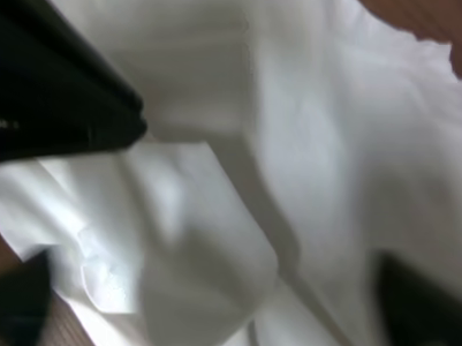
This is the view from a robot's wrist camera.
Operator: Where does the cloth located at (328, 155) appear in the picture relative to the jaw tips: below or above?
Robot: above
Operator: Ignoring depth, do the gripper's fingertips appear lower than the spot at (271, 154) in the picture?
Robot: yes
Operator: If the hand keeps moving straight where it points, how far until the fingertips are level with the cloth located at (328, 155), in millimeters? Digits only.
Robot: 143
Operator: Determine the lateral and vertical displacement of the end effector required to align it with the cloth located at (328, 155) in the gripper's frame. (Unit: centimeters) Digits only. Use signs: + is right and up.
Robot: (+7.3, -3.7)
